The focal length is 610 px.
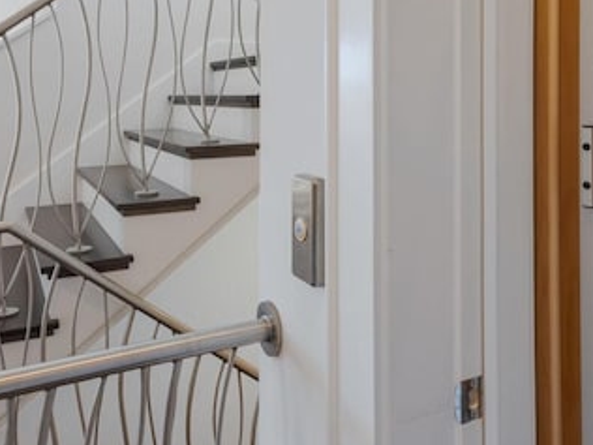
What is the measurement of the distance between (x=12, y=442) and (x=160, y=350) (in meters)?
0.24

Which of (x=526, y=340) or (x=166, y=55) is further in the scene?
(x=166, y=55)

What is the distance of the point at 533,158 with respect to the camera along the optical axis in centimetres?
69

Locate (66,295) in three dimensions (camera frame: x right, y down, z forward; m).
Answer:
(-0.85, 0.27, 2.21)

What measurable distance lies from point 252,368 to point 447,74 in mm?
1207

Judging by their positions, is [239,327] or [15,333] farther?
[15,333]

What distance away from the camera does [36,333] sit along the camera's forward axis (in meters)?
2.13

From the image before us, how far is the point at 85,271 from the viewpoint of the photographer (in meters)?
1.79

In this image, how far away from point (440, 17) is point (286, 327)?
1.25 ft

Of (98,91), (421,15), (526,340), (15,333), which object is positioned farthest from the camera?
(98,91)

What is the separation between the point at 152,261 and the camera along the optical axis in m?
2.34

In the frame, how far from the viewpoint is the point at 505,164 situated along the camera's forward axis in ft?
2.19

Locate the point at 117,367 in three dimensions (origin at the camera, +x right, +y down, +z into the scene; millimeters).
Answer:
(-202, 160, 678)

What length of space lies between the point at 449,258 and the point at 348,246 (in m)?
0.11

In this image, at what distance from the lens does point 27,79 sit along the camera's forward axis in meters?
2.86

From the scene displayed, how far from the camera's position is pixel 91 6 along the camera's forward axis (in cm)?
297

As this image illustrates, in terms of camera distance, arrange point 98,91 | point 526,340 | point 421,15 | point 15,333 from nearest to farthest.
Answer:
point 421,15 < point 526,340 < point 15,333 < point 98,91

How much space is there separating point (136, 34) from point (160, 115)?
0.46m

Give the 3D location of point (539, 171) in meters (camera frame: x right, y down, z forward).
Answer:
(0.27, -0.06, 0.70)

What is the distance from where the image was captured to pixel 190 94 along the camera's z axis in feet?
10.6

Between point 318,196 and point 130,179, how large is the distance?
2.30 m

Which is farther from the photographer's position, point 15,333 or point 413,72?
point 15,333

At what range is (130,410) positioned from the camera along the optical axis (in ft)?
10.6
